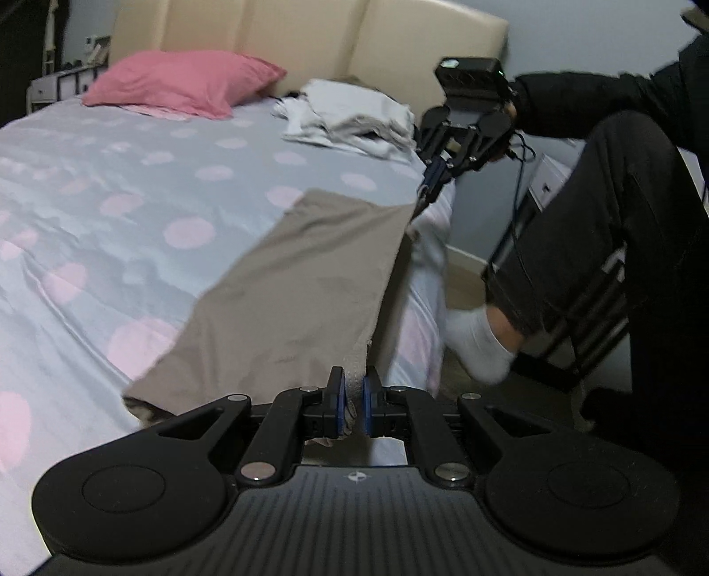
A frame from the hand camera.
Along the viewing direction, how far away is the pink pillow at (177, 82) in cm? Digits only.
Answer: 71.1
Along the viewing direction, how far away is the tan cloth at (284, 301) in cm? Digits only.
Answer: 28.8
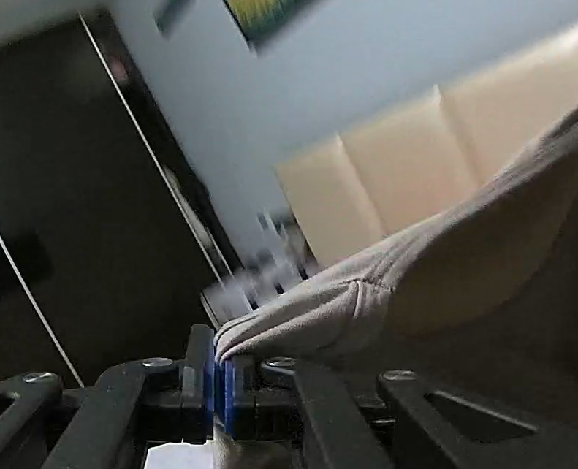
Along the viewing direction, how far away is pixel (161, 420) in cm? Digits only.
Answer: 9.4
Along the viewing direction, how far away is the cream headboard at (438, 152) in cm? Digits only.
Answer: 144.9
